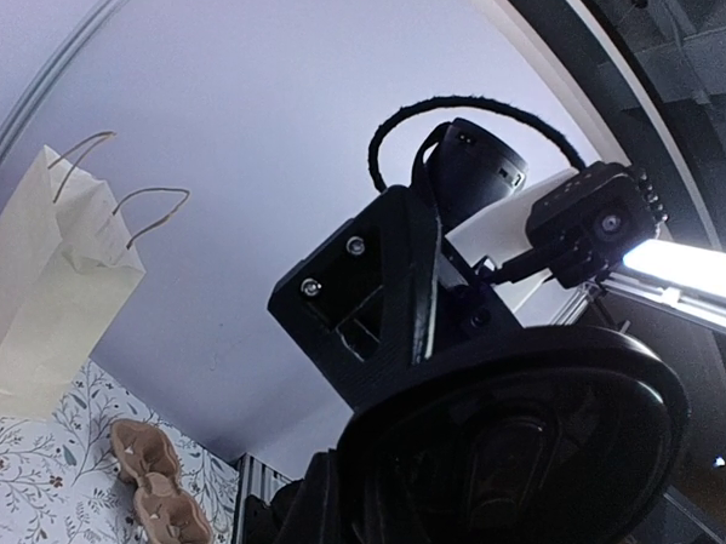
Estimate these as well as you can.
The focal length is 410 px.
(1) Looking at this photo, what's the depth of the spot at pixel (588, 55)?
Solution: 2133 millimeters
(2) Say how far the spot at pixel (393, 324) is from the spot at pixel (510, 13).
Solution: 2816 millimeters
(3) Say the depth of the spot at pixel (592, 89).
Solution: 2316 millimeters
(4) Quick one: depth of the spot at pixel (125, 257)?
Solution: 406 millimeters
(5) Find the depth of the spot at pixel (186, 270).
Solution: 641 millimeters
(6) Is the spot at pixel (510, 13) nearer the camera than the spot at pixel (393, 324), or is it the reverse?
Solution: The spot at pixel (393, 324)
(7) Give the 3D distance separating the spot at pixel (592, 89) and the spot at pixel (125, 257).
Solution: 2905 millimeters
